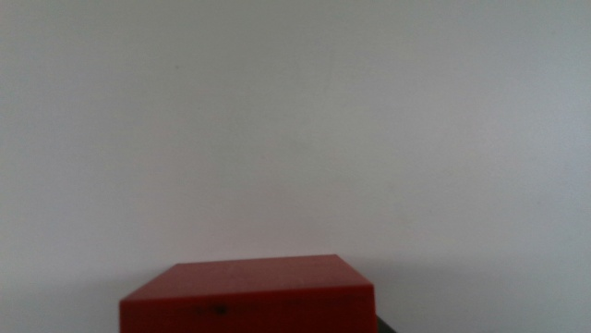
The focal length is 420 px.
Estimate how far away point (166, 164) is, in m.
0.11
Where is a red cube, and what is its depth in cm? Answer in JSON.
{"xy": [247, 296], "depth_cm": 8.0}
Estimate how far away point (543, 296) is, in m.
0.11
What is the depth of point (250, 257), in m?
0.11
